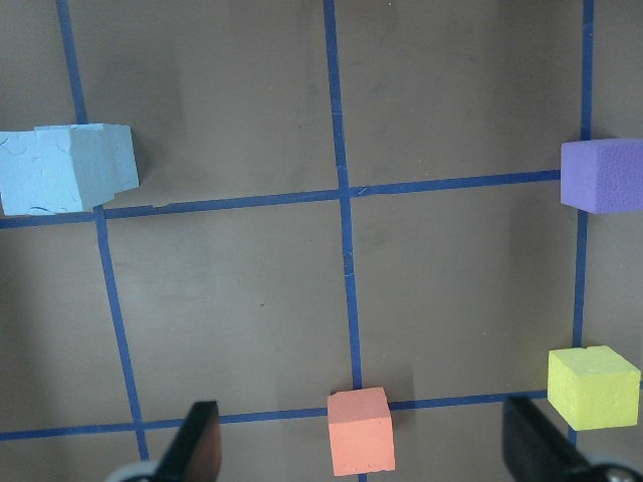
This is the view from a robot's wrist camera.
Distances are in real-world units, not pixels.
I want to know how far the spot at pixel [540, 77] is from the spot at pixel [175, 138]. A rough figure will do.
35 cm
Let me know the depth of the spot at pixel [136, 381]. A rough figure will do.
51 cm
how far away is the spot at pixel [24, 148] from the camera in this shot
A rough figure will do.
34 cm
